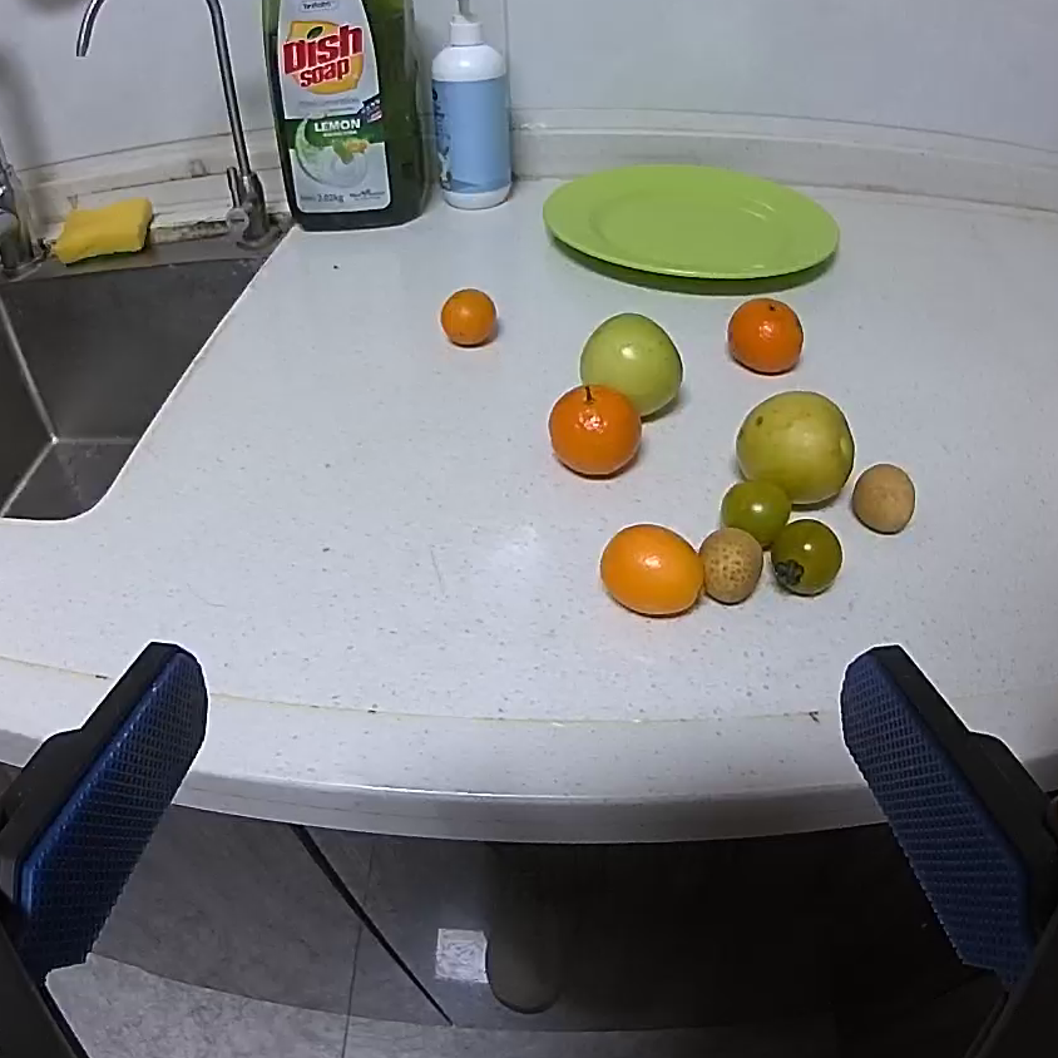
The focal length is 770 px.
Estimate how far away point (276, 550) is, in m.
0.318
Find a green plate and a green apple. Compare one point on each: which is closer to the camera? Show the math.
Green plate: at (696, 222), depth: about 57.7 cm
Green apple: at (627, 352), depth: about 35.8 cm
Compare the depths: 35.8 < 57.7
Answer: green apple
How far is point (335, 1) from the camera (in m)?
0.484
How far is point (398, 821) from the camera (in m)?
0.234
